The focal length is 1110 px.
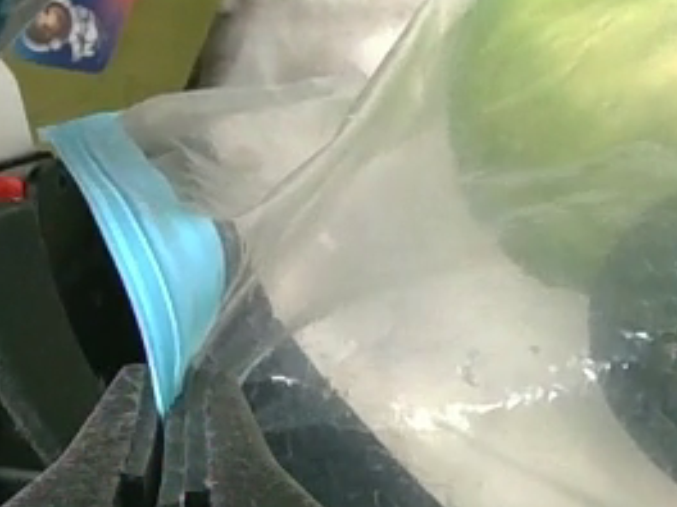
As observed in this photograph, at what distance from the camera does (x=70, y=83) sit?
371mm

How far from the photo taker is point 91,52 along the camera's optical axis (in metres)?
0.37

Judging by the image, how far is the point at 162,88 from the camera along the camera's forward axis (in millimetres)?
403

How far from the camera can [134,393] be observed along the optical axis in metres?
0.13

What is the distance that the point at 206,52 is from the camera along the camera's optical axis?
441mm

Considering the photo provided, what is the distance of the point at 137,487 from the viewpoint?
10.1cm

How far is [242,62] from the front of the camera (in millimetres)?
427

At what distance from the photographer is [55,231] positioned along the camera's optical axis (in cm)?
19.3

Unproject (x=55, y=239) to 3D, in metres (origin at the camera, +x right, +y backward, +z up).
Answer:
(-0.050, -0.192, 0.002)

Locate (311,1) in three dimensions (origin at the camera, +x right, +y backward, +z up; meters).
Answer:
(-0.011, -0.405, 0.092)

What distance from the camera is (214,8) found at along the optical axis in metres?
0.40

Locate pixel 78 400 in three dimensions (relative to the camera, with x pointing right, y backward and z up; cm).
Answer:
(-3.9, -16.1, -2.2)
